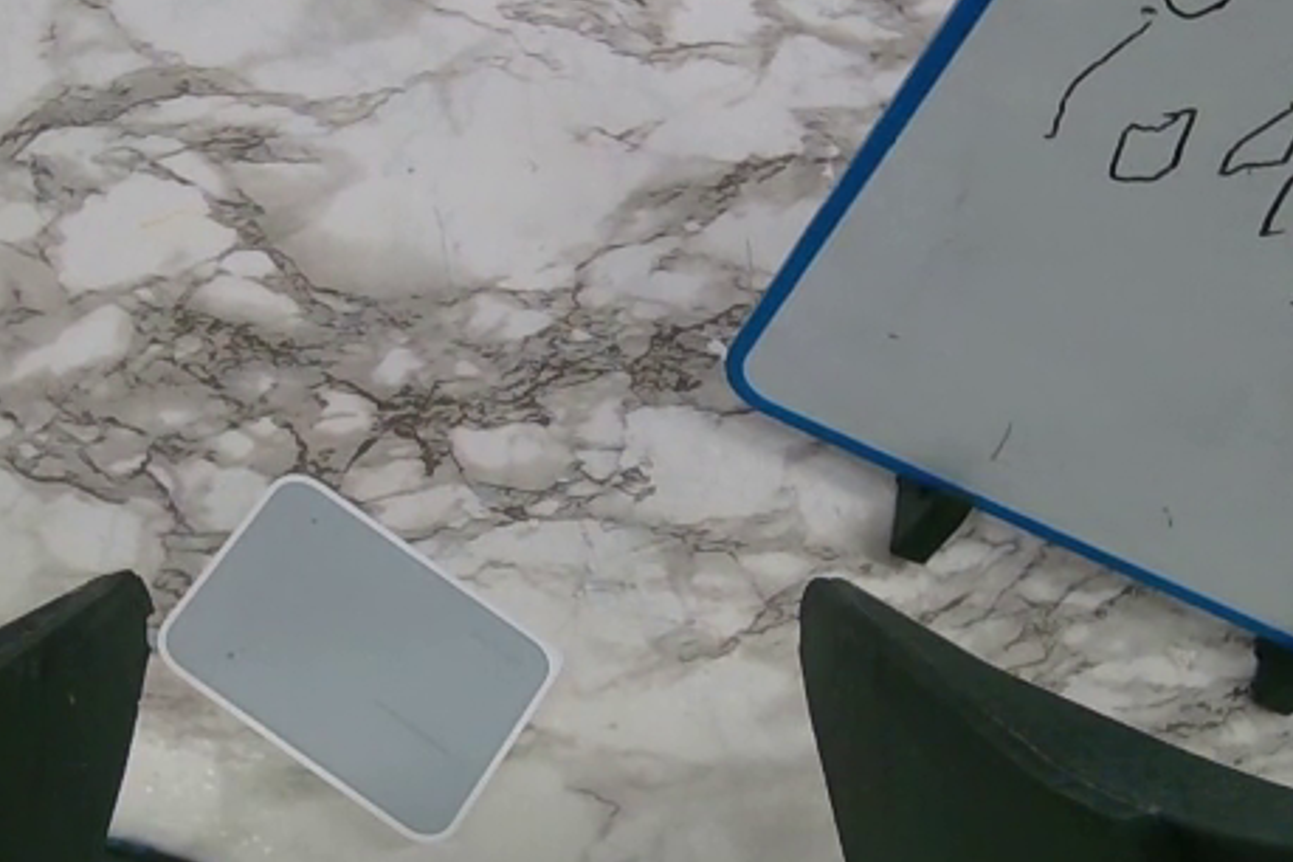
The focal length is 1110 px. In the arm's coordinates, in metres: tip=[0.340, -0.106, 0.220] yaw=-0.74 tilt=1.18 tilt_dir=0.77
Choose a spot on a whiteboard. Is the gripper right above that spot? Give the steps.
Whiteboard: at (1097, 294)
Where the gripper would land: (417, 714)
Offset right in the picture: about 0.169 m
Offset up in the picture: about 0.101 m
Picture right, in the arm's axes = (cos(yaw), sin(yaw)) = (cos(-0.74), sin(-0.74)) = (0.738, -0.674)
Picture up, in the arm's axes = (-sin(yaw), cos(yaw)) = (0.674, 0.738)
Move = offset right * picture right + offset up * picture up = 0.169 * (0.738, -0.674) + 0.101 * (0.674, 0.738) = (0.193, -0.039) m
Target = tip + move = (0.340, -0.106) + (0.193, -0.039) = (0.533, -0.145) m
Length of the move = sqrt(0.193^2 + (-0.039)^2) = 0.197 m
Lined up (within 0.02 m)? 0.197 >= 0.02, so no
